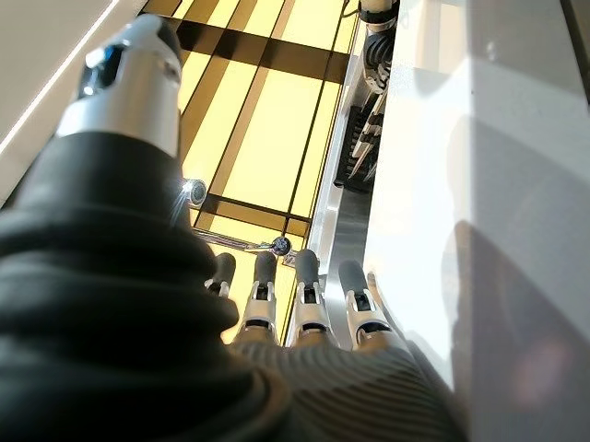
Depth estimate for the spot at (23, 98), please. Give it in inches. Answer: ~28.1 in
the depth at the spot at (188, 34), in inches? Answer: ~40.4 in
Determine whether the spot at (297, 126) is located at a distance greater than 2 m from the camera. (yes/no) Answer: no
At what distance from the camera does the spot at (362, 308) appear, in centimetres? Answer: ~11.0 cm
